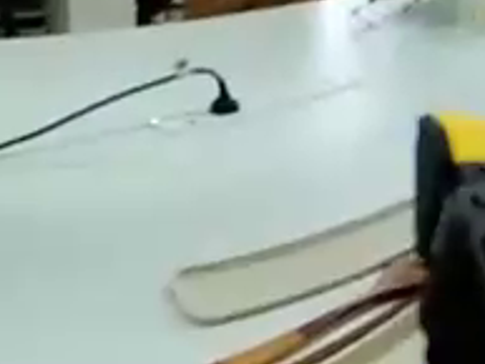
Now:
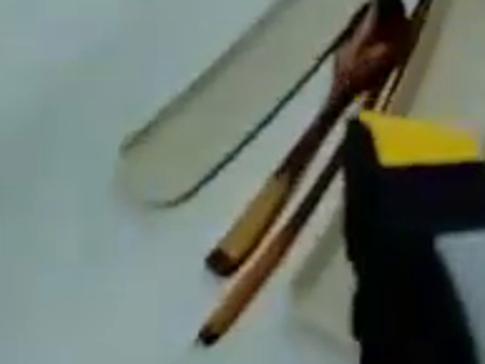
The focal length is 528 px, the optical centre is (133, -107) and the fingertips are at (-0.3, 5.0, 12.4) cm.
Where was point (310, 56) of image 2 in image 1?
[362, 265]
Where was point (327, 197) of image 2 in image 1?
[332, 358]
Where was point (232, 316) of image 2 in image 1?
out of view
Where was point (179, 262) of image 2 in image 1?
[182, 363]
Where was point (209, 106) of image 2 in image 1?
[268, 269]
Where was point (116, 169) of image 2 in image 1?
[169, 284]
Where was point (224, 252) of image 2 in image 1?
out of view
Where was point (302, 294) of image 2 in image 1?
out of view
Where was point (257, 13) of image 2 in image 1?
[333, 224]
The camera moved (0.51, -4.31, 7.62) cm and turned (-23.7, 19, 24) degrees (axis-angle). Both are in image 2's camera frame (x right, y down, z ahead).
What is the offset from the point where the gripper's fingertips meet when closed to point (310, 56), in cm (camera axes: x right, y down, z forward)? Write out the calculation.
Same point in image 1: (362, 265)
Lens distortion: too large to triangulate
Depth by eye ~ 28.3 cm
Right of the camera ~ 10.2 cm
Down from the camera ~ 9.4 cm
Offset = (right, down, depth) - fingertips = (10.2, 9.4, 28.3) - (-0.3, 5.0, 12.4) = (10.5, 4.4, 15.9) cm
Is that point where the fingertips would close? no
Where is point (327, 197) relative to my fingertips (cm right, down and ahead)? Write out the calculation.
Same point in image 1: (332, 358)
Lens distortion: too large to triangulate
Depth by eye ~ 20.2 cm
Right of the camera ~ 9.0 cm
Down from the camera ~ 14.0 cm
Offset = (right, down, depth) - fingertips = (9.0, 14.0, 20.2) - (-0.3, 5.0, 12.4) = (9.3, 9.0, 7.8) cm
Is that point where the fingertips would close? no
